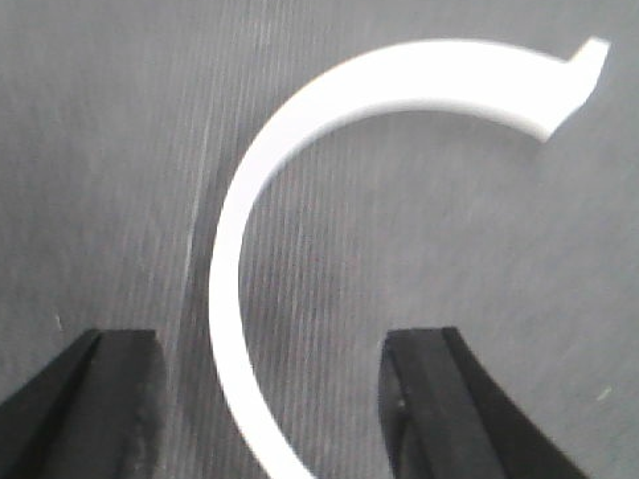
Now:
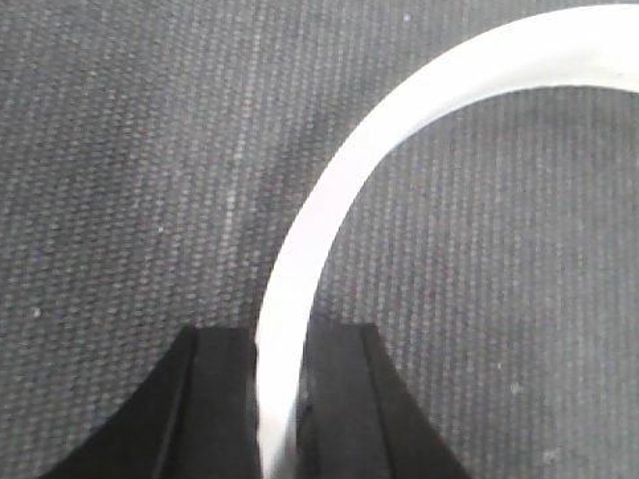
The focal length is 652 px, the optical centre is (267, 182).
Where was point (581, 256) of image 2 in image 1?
[434, 274]
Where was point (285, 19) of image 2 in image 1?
[224, 120]
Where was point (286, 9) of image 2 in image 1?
[225, 114]
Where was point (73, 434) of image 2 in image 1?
hidden
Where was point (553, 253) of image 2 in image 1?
[414, 272]
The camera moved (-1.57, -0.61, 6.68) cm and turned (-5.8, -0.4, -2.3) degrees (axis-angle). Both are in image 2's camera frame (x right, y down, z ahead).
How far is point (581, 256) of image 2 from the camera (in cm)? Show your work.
Match in image 1: (434, 274)
Lens distortion: small
With the camera's turn undone = (434, 274) rotated by (5.8, 0.4, 2.3) degrees = (435, 214)
Disparity in x = 435 − 581 = -146 px
Pixels from centre = 435 − 267 = 168 px
Depth = (focal length × move right − pixels from centre × move ahead) ÷ disparity = (652 × (-1.57) − 168 × 6.68) ÷ (-146) = (-1023.64 − 1122.24) ÷ (-146) = -2145.88 ÷ (-146) = 14.7 cm
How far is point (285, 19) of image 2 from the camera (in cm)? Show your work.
Match in image 1: (224, 120)
Lens distortion: small
With the camera's turn undone = (224, 120) rotated by (5.8, 0.4, 2.3) degrees = (232, 51)
Disparity in x = 232 − 285 = -53 px
Pixels from centre = 232 − 267 = -35 px
Depth = (focal length × move right − pixels from centre × move ahead) ÷ disparity = (652 × (-1.57) − (-35) × 6.68) ÷ (-53) = (-1023.64 − (-233.8)) ÷ (-53) = -789.84 ÷ (-53) = 14.9 cm
